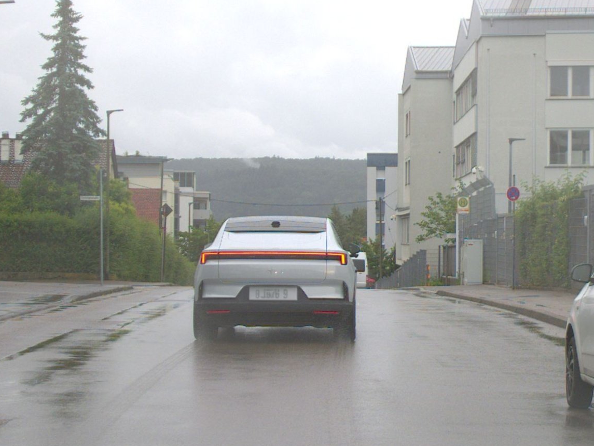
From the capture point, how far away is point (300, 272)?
20415 mm

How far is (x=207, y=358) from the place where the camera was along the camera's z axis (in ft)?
59.3

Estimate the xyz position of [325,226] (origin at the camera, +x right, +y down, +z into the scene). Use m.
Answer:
(0.33, 0.04, 20.99)

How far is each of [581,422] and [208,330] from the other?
24.9 ft

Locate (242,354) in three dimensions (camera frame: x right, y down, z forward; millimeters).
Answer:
(-625, 1496, 20433)

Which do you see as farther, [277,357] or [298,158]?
[298,158]

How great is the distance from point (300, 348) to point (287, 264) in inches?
38.2

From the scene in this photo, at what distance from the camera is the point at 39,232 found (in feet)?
207

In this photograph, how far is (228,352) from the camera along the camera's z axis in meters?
20.5

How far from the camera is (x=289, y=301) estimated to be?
20.4 metres

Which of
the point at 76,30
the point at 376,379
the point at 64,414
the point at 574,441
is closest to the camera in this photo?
the point at 574,441

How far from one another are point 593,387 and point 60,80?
55529mm

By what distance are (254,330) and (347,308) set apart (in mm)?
1100

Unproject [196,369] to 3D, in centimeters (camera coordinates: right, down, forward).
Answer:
(-94, 137, 1674)

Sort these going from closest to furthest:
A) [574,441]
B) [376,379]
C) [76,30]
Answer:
[574,441] < [376,379] < [76,30]

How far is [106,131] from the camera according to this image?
68.2 meters

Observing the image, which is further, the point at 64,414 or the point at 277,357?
the point at 277,357

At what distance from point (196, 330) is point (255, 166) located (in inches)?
78.3

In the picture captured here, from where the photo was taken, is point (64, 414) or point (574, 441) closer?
point (574, 441)

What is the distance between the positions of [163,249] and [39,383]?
6177 centimetres

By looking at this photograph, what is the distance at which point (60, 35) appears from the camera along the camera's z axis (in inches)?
2656

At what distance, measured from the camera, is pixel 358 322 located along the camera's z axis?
2058 centimetres

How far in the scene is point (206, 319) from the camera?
20.7 meters
